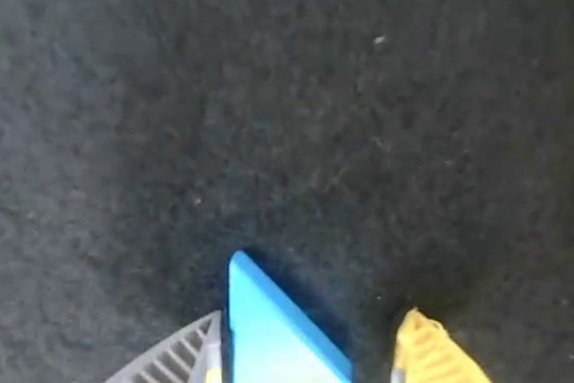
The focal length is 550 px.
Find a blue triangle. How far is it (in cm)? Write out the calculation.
Location: (290, 367)
Edges: (234, 356), (343, 355)
Size in the image = sqrt((343 - 234)**2 + (356 - 355)**2) = 109 px
True size ~ 2.2 cm
Distance from the camera = focal length * true size / size in the image = 550 * 2.2 / 109 = 11.1 cm
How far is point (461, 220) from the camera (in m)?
0.10
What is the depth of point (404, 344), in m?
0.11
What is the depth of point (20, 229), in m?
0.10
